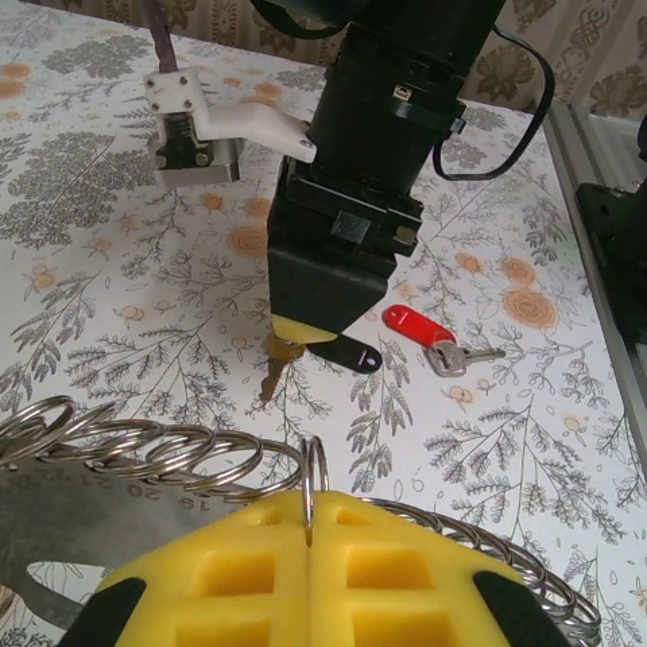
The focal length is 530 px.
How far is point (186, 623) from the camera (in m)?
0.058
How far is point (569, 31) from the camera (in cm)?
59.2
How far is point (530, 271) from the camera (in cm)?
40.3
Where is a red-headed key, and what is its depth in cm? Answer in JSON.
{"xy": [403, 320], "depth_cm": 34.1}
